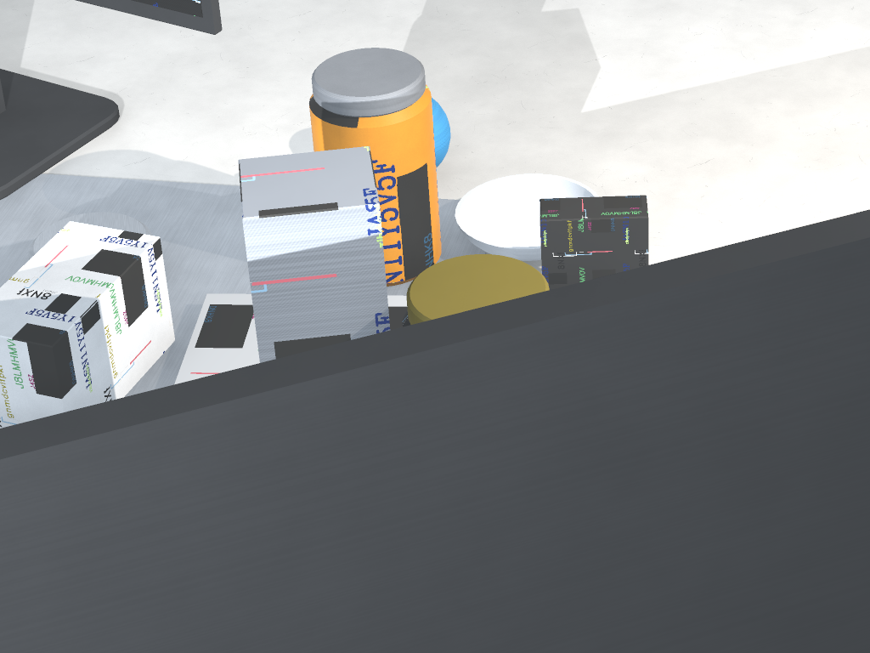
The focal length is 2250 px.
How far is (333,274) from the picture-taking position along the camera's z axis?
48.57 inches

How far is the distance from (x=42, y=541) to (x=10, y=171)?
845 millimetres

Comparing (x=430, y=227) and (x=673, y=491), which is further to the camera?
(x=430, y=227)

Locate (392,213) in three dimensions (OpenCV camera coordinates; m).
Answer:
(-0.028, -0.075, 1.491)

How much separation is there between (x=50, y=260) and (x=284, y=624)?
54.8cm

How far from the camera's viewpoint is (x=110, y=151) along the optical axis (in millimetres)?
1715

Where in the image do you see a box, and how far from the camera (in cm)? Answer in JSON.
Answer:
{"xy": [81, 321], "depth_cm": 136.8}

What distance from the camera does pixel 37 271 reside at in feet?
4.638

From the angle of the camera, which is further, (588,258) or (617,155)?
(617,155)

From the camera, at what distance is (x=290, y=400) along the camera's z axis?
34.52 inches

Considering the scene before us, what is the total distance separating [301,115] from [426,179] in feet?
0.910

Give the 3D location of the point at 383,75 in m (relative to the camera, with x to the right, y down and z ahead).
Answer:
(-0.034, -0.164, 1.471)

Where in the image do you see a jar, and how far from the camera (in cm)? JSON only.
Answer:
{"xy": [398, 141], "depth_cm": 146.4}

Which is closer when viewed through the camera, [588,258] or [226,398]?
[226,398]

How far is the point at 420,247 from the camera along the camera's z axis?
4.973 ft

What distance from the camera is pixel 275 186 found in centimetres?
123.6

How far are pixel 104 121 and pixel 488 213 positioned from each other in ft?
1.111

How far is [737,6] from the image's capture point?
1.862 metres

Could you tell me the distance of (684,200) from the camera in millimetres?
1604
